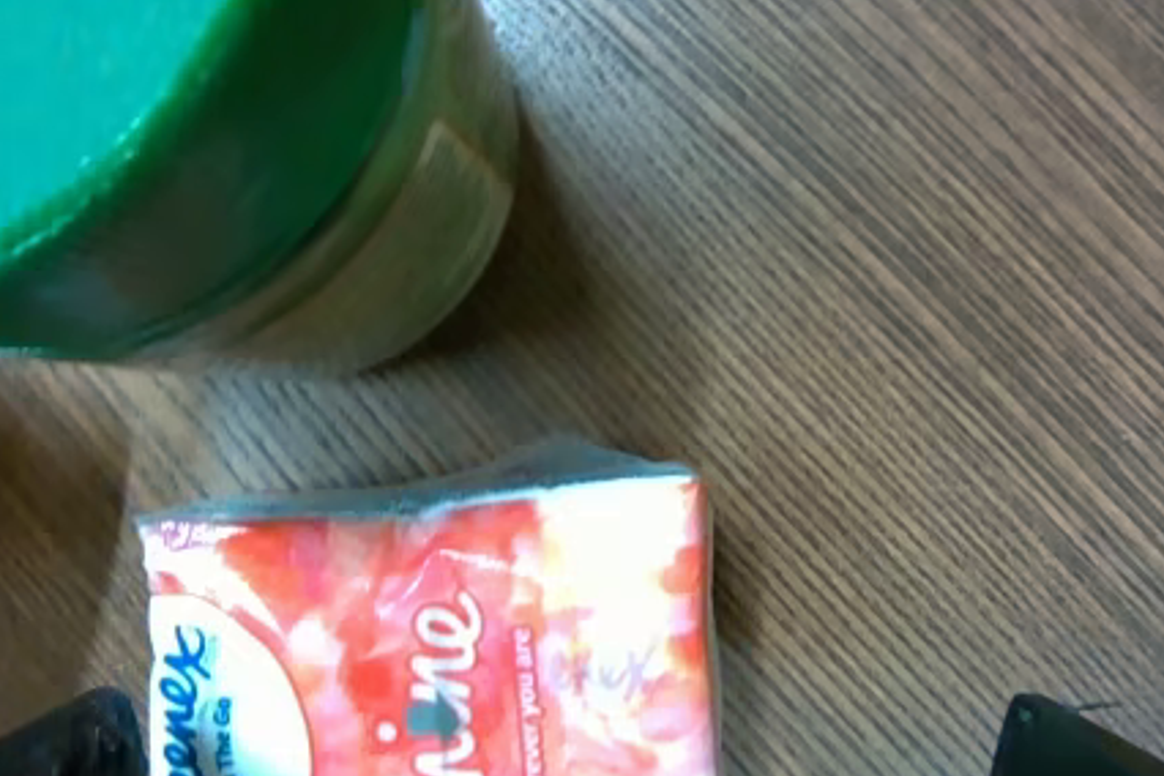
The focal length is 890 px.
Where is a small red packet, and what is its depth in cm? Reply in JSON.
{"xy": [433, 670], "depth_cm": 9.9}
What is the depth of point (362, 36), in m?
0.064
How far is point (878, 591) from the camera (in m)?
0.132
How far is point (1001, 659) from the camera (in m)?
0.130
